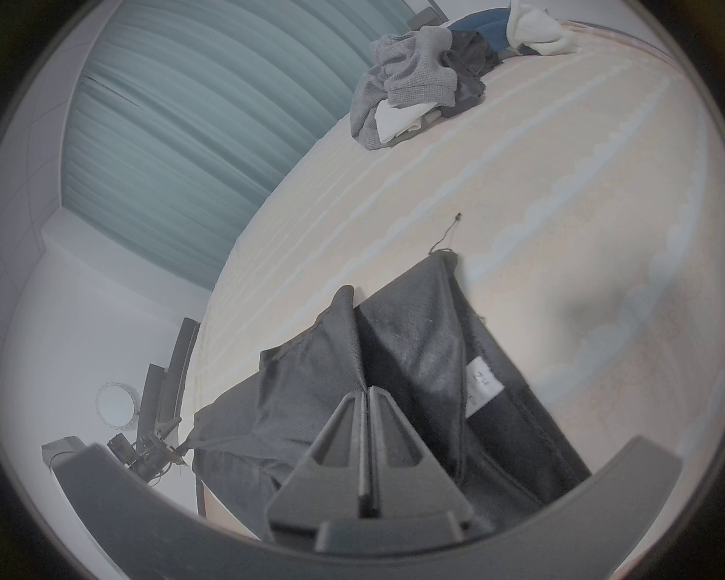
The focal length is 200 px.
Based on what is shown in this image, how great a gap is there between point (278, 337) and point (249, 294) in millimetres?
224

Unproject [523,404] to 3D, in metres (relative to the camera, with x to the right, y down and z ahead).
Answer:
(0.070, 0.049, 0.062)

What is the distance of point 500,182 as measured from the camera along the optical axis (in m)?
0.114

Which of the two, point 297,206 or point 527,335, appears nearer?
point 527,335

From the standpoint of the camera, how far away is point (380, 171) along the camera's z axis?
0.772ft

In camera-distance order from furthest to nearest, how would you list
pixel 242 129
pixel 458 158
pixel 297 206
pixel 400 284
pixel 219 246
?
pixel 219 246 → pixel 242 129 → pixel 297 206 → pixel 458 158 → pixel 400 284

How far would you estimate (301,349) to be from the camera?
173mm

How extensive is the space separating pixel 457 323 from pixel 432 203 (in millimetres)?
107

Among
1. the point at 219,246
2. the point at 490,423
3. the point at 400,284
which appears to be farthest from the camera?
the point at 219,246

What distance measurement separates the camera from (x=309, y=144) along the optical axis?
1190 millimetres

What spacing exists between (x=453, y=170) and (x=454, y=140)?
0.059 metres

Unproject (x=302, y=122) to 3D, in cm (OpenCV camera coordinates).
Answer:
(-41.2, -115.3, 106.1)

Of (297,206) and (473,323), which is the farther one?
(297,206)

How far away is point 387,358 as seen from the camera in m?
0.111

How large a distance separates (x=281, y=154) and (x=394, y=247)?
1.556 metres

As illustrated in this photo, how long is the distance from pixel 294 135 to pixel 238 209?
0.798 m

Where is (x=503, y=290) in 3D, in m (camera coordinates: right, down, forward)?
(0.075, 0.000, 0.091)

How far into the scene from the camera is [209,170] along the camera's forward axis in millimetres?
1150

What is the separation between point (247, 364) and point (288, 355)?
5.26 inches

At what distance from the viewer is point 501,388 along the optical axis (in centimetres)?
7.3

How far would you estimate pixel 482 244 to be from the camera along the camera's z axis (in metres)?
0.110

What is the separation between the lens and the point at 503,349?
0.081 m

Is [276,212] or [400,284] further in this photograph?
[276,212]
